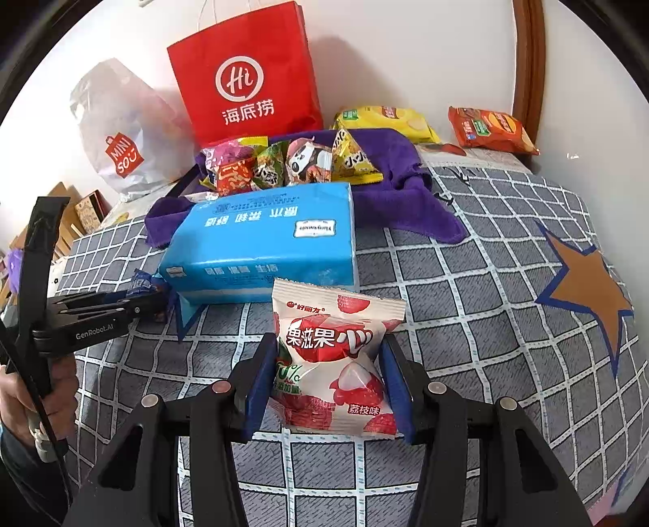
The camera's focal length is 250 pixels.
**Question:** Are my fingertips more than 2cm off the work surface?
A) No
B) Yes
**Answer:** B) Yes

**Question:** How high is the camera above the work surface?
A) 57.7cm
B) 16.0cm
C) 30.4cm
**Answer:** B) 16.0cm

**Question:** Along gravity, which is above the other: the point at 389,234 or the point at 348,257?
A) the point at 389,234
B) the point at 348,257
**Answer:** B) the point at 348,257

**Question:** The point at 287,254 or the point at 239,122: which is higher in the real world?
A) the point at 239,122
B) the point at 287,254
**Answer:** A) the point at 239,122

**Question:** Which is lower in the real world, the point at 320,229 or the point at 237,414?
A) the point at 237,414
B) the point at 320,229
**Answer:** B) the point at 320,229

